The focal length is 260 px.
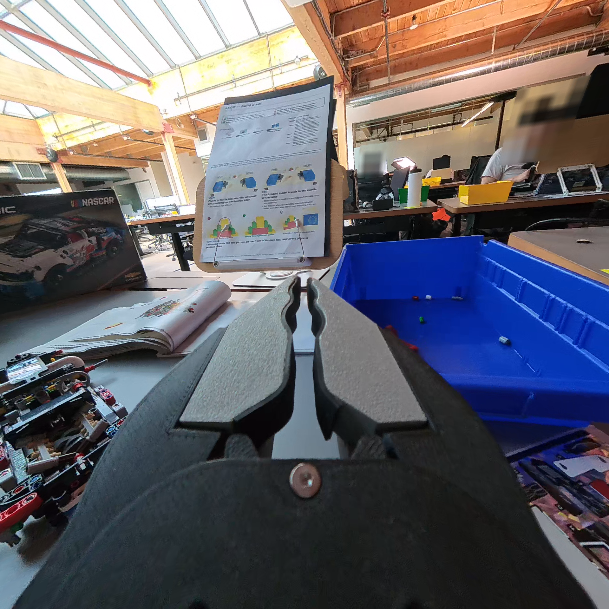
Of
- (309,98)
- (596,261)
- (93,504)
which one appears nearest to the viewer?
(93,504)

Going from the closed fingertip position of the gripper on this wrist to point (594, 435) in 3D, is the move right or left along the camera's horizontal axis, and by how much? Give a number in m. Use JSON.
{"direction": "right", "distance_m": 0.219}

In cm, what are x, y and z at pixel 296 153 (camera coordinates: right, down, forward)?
(-1.8, -32.8, 55.3)

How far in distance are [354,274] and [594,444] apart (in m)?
0.335

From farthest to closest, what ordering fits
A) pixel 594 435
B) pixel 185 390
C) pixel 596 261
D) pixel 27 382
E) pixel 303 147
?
pixel 303 147 > pixel 596 261 > pixel 27 382 > pixel 594 435 > pixel 185 390

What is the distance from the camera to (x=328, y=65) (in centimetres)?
453.2

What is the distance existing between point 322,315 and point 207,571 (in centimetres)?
7.7

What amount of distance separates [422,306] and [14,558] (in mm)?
482

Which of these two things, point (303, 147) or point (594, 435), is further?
point (303, 147)

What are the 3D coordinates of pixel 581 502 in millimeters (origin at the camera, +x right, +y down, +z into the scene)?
(169, 121, 156)

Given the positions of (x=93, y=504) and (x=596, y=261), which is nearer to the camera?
(x=93, y=504)

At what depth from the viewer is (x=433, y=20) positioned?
4359 mm

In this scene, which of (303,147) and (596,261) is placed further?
(303,147)

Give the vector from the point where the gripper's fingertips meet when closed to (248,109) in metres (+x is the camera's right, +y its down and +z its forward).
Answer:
(-0.139, -0.469, 0.482)

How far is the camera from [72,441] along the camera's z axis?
203 millimetres

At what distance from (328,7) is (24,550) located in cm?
617.5

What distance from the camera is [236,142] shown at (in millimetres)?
604

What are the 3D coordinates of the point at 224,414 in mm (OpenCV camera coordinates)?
(-20, 28, 66)

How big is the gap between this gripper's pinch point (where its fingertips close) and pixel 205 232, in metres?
0.507

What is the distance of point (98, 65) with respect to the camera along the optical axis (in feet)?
16.107

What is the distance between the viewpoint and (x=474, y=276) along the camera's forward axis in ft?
1.329

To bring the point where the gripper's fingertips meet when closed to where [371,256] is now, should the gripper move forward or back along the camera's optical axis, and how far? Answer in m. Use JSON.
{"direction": "forward", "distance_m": 0.287}

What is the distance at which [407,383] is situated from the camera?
7.5cm

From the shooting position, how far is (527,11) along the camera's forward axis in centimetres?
414.1

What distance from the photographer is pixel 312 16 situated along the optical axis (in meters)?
3.316

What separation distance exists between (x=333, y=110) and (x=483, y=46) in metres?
7.123

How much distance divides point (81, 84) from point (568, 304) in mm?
7397
